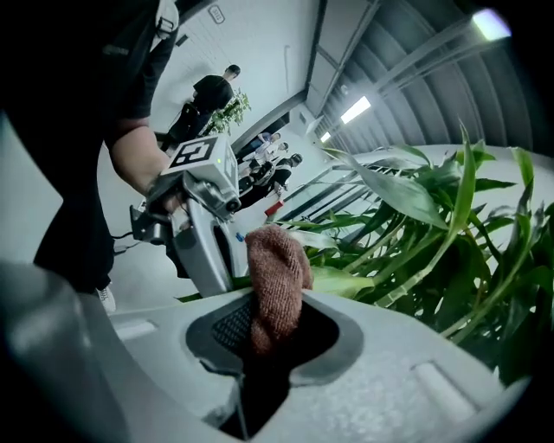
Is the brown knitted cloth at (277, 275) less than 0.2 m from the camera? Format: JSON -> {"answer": true}
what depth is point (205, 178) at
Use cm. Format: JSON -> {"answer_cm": 12.4}
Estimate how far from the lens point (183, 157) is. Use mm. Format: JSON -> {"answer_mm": 116}
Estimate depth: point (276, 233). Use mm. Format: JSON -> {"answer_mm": 98}
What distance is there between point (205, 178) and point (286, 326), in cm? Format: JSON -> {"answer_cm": 14.8}
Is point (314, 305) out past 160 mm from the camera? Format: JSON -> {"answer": false}
